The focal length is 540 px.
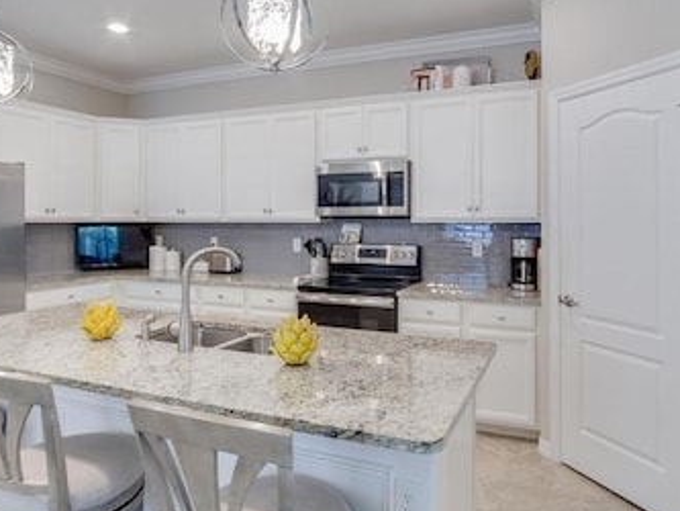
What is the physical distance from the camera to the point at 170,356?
190 centimetres

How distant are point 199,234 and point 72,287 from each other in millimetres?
1204

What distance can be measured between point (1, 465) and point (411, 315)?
101 inches

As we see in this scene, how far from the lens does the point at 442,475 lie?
1466 millimetres

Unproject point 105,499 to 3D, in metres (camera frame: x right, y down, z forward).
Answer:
(-0.65, 0.68, 1.60)

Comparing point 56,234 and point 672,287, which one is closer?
point 672,287

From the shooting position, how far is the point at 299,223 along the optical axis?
186 inches

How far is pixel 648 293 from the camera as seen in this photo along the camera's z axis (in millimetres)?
2512

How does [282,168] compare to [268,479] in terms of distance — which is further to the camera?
[282,168]

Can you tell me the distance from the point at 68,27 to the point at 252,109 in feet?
4.79

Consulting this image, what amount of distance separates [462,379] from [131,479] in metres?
1.02

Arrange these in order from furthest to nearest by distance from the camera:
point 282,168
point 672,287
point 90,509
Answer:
point 282,168 → point 672,287 → point 90,509

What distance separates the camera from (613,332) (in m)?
2.71

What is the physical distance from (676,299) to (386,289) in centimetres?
186

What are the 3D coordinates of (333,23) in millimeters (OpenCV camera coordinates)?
(-39, -1686, 3807)

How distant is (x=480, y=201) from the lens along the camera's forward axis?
12.1ft

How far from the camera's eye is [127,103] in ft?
18.4

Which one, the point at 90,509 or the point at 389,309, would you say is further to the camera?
the point at 389,309

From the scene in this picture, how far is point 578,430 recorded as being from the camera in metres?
2.97

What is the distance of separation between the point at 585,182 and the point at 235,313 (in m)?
2.76

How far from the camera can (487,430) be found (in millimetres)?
3573

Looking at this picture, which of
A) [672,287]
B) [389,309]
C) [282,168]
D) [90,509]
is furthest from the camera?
[282,168]

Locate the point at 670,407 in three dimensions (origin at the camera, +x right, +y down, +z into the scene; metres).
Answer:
(1.50, 0.68, 2.44)
